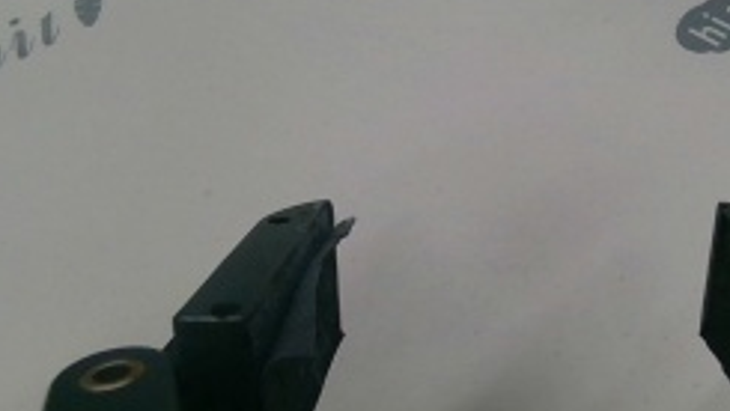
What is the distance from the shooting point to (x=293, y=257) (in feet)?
0.278

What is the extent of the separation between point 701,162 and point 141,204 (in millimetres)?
144

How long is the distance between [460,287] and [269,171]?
2.33 inches

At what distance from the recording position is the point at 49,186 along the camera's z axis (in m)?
0.179

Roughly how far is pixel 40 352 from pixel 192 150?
0.060 meters

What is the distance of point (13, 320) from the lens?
160 mm

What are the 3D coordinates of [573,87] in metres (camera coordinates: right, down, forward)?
(0.059, -0.033, 0.176)

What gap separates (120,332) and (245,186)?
0.045 metres

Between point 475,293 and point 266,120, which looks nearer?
point 475,293

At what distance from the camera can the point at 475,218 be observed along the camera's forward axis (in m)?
0.158

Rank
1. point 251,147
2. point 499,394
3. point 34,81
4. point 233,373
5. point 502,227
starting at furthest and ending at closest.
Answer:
1. point 34,81
2. point 251,147
3. point 502,227
4. point 499,394
5. point 233,373

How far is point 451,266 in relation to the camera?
0.500 feet

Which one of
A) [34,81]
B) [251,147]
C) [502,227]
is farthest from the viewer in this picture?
[34,81]

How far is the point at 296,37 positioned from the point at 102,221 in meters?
0.075

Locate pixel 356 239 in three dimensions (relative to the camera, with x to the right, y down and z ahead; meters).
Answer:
(-0.002, 0.008, 0.159)

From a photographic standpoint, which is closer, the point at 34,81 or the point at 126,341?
the point at 126,341

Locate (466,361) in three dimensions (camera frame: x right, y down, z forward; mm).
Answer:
(22, 34, 140)

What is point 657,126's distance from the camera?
166mm

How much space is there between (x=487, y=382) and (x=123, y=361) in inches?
3.36

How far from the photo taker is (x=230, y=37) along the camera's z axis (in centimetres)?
20.1

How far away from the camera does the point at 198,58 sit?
0.648 ft

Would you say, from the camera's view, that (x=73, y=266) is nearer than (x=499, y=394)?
No

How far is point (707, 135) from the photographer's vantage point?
0.533 feet
